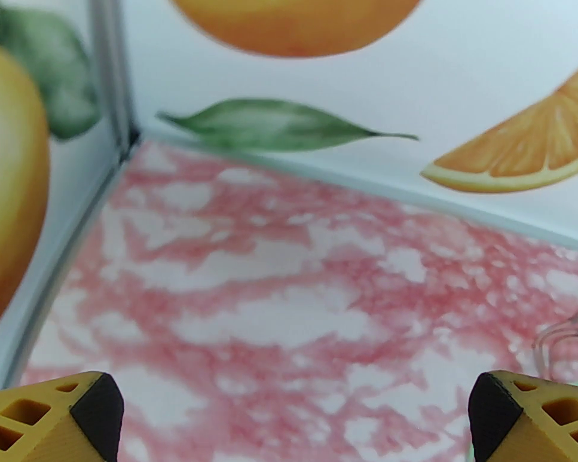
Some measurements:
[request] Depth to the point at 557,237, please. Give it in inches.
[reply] around 18.3 in
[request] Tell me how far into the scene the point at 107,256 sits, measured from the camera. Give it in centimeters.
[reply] around 37.7 cm
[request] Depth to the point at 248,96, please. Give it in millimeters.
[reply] around 435 mm
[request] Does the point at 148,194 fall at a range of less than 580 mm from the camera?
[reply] yes
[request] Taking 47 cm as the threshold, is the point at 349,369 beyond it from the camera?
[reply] no
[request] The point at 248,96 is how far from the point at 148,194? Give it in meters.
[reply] around 0.156 m
